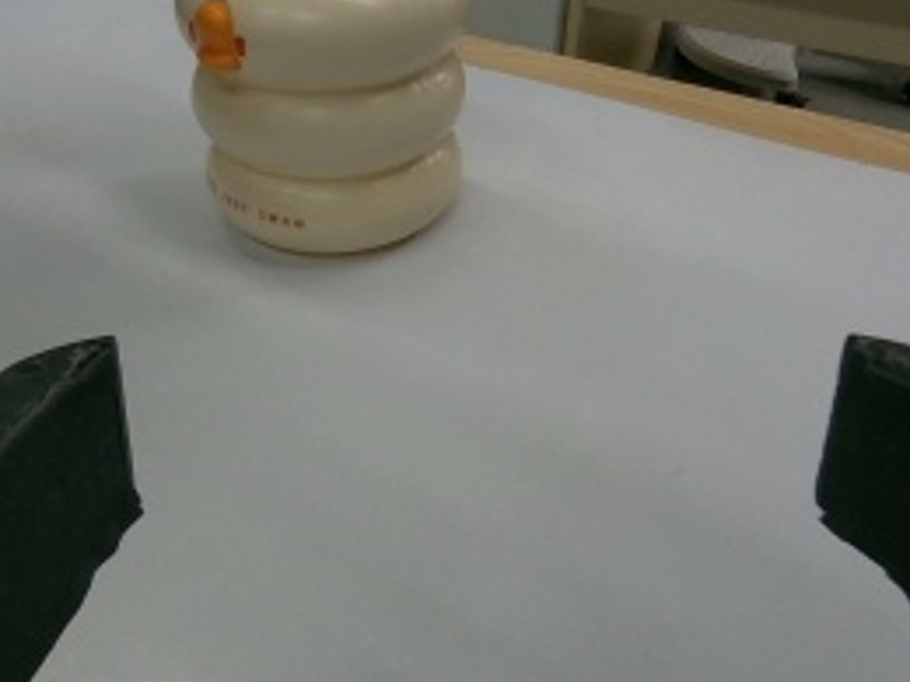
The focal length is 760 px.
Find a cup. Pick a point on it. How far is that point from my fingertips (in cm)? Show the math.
Where the fingertips would meet: at (468, 362), depth ~ 11.2 cm
Cup: at (323, 92), depth ~ 25.0 cm
Ahead = object depth - fingertip depth = 25.0 - 11.2 = 13.8 cm
Right of the fingertips ~ -3.6 cm
Down from the fingertips ~ -8.0 cm
Total distance = sqrt(ahead**2 + right**2 + down**2) = sqrt(13.8**2 + (-3.6)**2 + (-8.0)**2) = 16.4 cm
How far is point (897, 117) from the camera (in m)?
1.743
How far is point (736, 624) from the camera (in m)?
0.177
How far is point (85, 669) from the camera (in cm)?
17.0
